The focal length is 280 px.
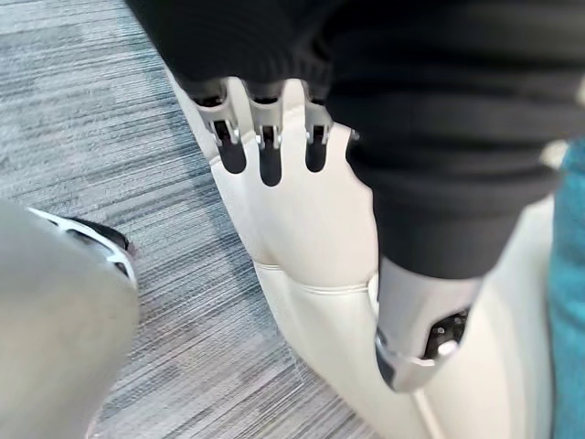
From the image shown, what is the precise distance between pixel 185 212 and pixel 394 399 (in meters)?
0.464

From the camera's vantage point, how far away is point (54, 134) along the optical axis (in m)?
0.451

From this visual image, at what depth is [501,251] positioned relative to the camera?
62 millimetres

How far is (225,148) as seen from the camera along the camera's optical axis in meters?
0.157

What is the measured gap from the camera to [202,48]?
0.217 feet

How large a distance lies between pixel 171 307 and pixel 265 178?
0.456 m

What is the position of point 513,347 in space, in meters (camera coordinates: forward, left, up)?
(0.243, -0.187, -0.106)

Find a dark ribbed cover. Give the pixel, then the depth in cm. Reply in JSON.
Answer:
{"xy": [438, 110], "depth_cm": 4.8}

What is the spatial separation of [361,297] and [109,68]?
563 millimetres

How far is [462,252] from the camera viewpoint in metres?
0.061

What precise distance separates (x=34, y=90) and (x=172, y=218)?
0.937 feet

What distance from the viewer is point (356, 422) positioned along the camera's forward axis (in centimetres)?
78.2

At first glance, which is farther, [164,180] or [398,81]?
[164,180]

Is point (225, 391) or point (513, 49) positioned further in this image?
point (225, 391)

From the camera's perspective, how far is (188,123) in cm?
54.2

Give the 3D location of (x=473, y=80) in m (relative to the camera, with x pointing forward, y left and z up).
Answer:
(0.044, -0.027, 0.023)

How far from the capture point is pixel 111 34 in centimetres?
48.2

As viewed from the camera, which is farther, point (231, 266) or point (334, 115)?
point (231, 266)
